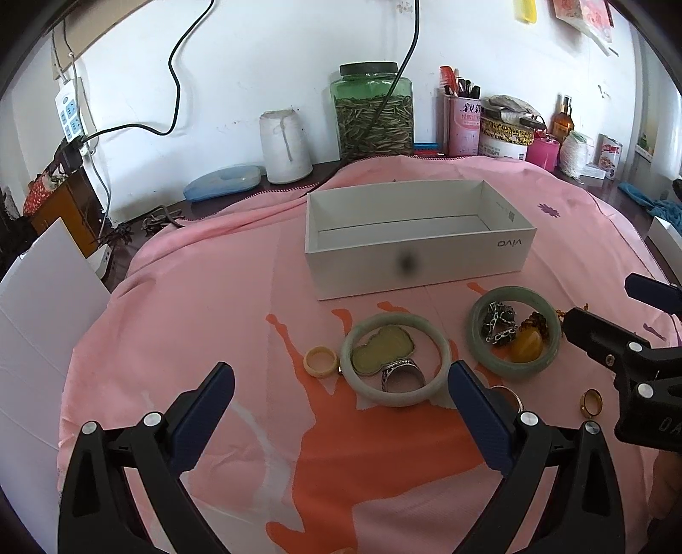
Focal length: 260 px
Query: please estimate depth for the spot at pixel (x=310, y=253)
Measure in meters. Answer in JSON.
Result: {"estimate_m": 0.171}
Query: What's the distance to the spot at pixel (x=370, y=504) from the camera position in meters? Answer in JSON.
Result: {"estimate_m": 0.100}
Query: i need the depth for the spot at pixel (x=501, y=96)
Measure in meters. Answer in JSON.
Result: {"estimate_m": 0.297}
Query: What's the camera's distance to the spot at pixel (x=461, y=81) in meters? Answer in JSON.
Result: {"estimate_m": 0.305}
